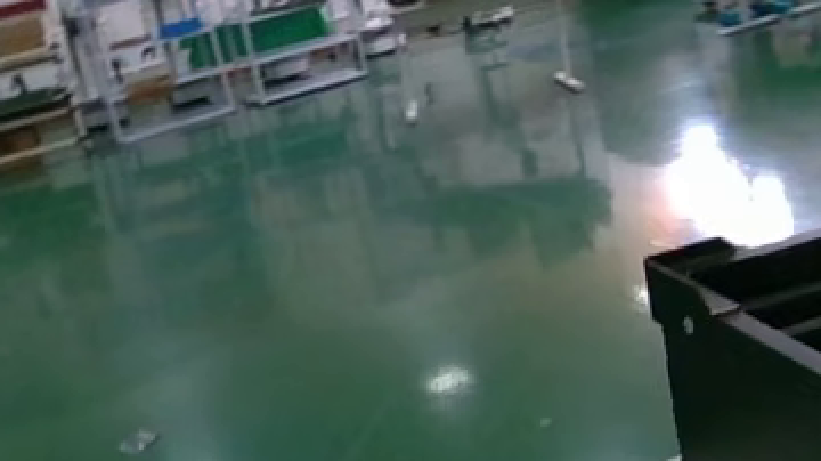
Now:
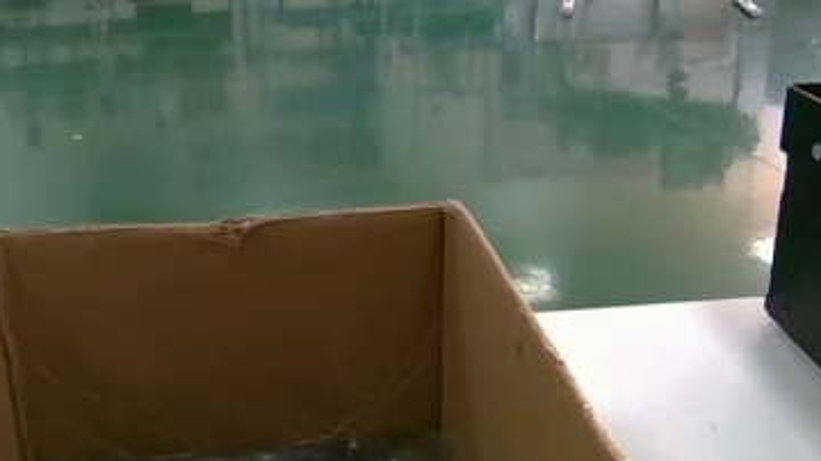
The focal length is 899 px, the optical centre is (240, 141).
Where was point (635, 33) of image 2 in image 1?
[477, 124]
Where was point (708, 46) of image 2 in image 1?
[545, 122]
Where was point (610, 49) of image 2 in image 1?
[459, 143]
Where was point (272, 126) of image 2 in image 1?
[158, 297]
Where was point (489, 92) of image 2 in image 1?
[359, 214]
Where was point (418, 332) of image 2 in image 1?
out of view
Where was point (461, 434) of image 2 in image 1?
out of view
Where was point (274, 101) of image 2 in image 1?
[155, 269]
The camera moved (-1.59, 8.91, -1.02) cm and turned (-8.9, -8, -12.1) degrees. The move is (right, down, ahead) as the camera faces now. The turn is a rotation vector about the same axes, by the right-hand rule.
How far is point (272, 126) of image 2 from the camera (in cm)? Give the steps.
Same point in image 1: (158, 297)
Lens distortion: small
Without the rotation = (158, 297) rotated by (8.9, 8, 12.1) degrees = (268, 149)
Disparity in y = 149 - 126 = 23 px
Pixels from centre = 149 - 141 = 8 px
Depth = (focal length * move down - pixels from centre * move ahead) / disparity = (899 * 8.91 - 8 * (-1.02)) / 23 = (8010.09 - (-8.16)) / 23 = 8018.25 / 23 = 348.6 cm
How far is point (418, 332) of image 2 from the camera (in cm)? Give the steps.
Same point in image 1: out of view, so can't triangulate
Depth by eye ≈ 46.3 cm
